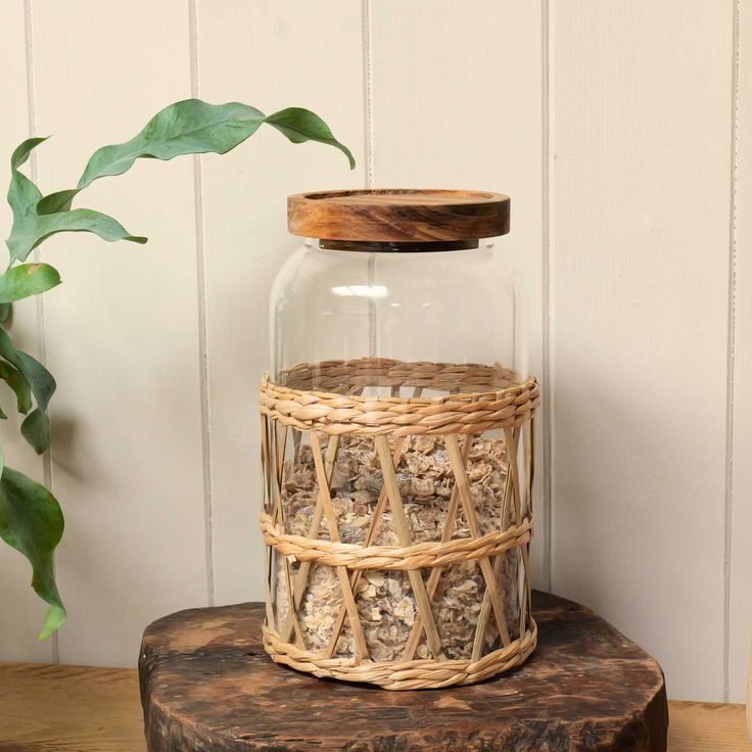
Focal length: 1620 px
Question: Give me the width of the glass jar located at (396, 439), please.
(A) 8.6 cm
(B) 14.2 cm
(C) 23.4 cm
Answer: B

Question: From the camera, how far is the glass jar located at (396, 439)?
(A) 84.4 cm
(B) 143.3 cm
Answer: A

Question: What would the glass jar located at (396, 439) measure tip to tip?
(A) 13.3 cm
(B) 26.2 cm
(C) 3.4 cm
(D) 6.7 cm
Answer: B

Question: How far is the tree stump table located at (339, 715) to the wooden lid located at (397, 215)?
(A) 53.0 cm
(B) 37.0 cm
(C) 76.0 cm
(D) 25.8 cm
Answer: D

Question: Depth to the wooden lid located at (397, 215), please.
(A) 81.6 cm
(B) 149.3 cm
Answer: A

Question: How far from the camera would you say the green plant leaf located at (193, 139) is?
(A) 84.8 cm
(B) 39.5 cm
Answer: A

